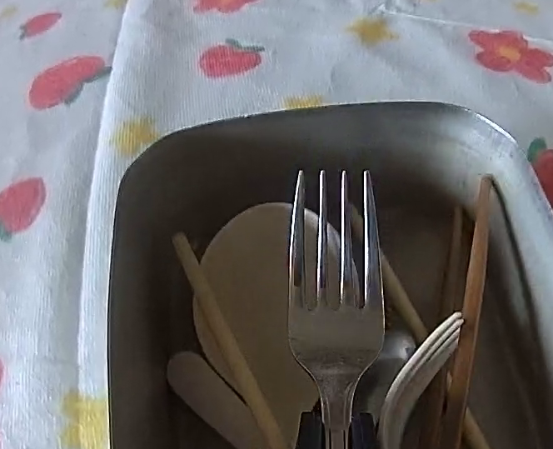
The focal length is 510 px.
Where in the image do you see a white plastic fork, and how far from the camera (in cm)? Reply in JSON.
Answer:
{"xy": [426, 356], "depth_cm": 13.1}

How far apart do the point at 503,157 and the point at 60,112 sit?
0.732 ft

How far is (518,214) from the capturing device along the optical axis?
0.483 feet

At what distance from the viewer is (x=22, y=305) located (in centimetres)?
18.7

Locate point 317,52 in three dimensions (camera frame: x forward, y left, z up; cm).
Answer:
(27.2, -2.1, 9.5)

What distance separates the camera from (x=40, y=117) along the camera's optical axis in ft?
0.854

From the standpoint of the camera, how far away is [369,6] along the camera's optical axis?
30.5cm

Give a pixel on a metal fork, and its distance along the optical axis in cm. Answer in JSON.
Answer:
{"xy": [336, 311], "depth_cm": 13.8}

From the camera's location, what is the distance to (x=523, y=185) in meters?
0.143

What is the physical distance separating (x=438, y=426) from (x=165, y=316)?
0.092 meters

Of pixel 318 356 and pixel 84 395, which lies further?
pixel 84 395

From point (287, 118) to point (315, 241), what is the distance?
0.134 feet

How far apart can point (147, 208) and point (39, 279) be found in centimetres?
7.6

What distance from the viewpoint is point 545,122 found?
232 mm

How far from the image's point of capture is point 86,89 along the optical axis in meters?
0.271

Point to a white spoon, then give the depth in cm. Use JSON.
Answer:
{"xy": [247, 269], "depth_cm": 15.9}

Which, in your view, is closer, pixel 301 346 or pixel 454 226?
pixel 301 346

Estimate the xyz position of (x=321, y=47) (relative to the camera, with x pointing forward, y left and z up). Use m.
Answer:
(0.276, -0.023, 0.100)

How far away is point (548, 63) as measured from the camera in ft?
0.871

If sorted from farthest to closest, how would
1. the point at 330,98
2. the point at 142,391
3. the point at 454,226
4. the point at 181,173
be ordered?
the point at 330,98 → the point at 454,226 → the point at 181,173 → the point at 142,391
